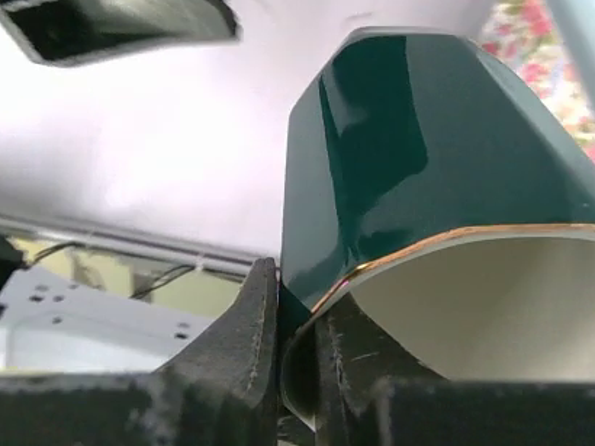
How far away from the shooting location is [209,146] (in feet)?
2.247

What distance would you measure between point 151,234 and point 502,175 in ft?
2.455

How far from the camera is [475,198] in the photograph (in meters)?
0.108

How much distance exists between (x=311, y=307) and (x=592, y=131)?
0.945ft

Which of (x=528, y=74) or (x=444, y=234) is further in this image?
(x=528, y=74)

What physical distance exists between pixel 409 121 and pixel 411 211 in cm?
3.3

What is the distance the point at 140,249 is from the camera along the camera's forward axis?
80.5 cm

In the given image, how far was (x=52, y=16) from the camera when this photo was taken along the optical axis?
0.622ft

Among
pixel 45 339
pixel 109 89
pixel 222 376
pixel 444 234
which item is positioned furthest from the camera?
pixel 109 89

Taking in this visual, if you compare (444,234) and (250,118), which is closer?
(444,234)

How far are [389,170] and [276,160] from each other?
58.4cm

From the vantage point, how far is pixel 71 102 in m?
0.640

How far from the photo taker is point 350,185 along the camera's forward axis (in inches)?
4.74

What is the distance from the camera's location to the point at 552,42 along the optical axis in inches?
15.44

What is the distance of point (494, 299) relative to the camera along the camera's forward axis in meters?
0.162

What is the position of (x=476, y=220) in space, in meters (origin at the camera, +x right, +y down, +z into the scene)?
(0.033, -0.001, 0.103)

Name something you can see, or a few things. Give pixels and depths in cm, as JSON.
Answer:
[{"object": "mug", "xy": [441, 166], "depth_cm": 11.7}]

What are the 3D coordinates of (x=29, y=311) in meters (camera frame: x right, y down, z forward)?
(-0.185, 0.061, 0.393)
